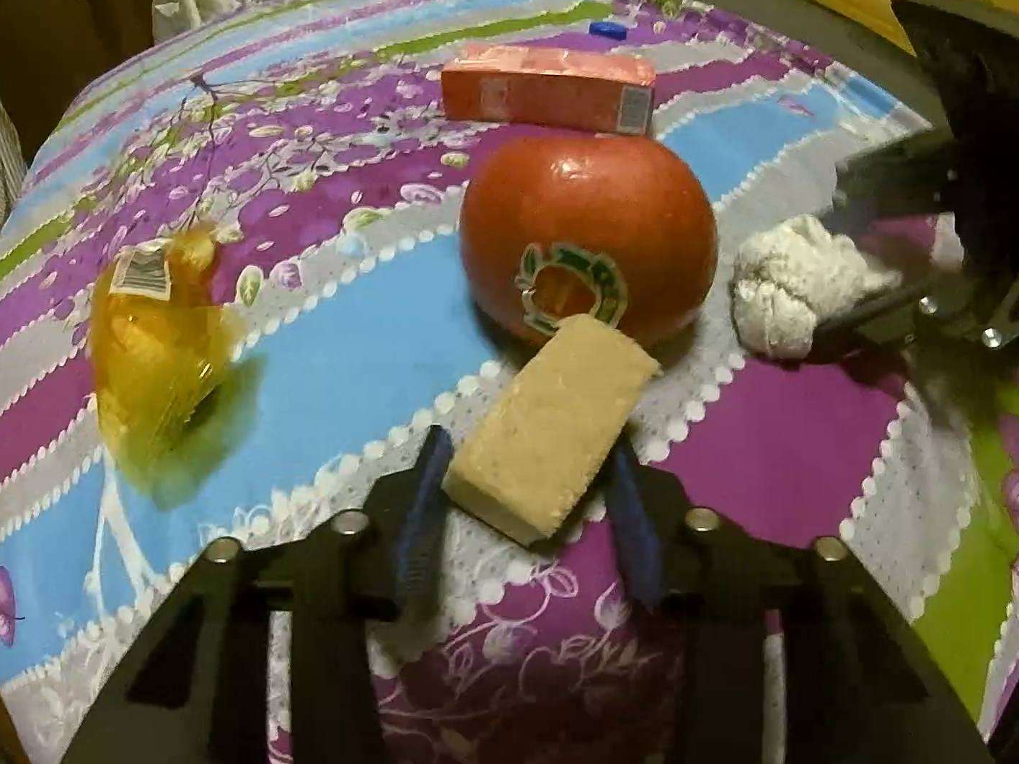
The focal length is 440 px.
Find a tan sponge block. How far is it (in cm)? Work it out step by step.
Position in the image: (553, 424)
Endpoints: (502, 392), (602, 463)
Apparent size = √((602 − 502)² + (463 − 392)²) = 123 px
Real size ≈ 2.6 cm
Depth = focal length × real size / apparent size = 440 × 2.6 / 123 = 9.3 cm
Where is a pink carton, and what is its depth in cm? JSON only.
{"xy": [545, 86], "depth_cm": 23.9}
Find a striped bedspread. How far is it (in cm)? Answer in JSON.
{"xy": [352, 316], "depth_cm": 14.6}
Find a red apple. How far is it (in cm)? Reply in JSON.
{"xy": [588, 231], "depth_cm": 11.1}
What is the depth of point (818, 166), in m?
0.234
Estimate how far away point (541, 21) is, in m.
0.393
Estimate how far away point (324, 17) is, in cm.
44.6
